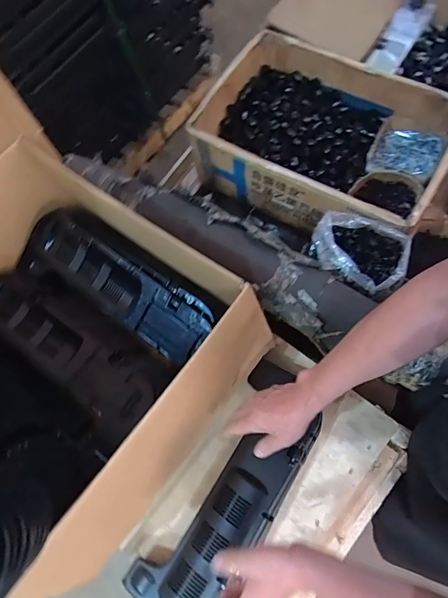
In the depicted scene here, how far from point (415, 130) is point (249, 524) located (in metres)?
0.910

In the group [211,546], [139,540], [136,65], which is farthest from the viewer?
[136,65]

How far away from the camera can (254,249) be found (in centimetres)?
71.3

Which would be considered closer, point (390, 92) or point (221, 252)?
point (221, 252)

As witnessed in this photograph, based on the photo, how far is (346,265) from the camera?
69.8cm

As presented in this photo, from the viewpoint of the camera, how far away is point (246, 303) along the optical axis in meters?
0.619

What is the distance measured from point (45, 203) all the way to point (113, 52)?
3.352 feet

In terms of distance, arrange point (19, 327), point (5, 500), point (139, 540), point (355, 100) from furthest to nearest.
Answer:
point (355, 100) → point (19, 327) → point (139, 540) → point (5, 500)

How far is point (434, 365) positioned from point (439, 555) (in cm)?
32.1

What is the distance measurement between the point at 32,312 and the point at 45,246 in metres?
0.147

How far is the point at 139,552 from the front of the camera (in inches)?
28.91

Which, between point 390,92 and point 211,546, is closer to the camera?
point 211,546

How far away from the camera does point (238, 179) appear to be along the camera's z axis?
0.889m

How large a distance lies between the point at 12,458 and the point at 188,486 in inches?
13.66

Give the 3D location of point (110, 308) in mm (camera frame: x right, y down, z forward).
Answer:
(-240, 21, 832)

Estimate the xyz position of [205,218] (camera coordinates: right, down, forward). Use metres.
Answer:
(-0.035, -0.155, 0.753)

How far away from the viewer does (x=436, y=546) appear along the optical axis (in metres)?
0.614

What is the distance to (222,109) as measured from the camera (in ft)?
3.260

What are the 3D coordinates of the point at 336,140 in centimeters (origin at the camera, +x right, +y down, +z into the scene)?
(27.8, -38.8, 95.4)

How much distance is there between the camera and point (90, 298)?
835mm

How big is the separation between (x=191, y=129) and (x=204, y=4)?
148.7 cm

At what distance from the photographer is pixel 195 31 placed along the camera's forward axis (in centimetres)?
188.4

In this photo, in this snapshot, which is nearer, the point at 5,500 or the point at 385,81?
the point at 5,500
